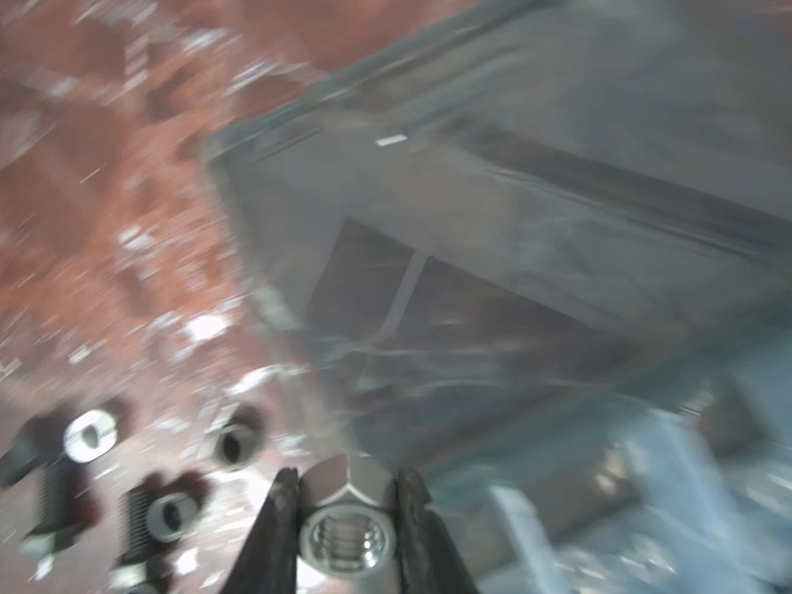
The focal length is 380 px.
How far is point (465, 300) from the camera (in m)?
0.215
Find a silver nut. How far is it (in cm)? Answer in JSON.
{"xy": [91, 431], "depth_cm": 22.0}
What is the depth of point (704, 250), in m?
0.210
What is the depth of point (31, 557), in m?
0.218
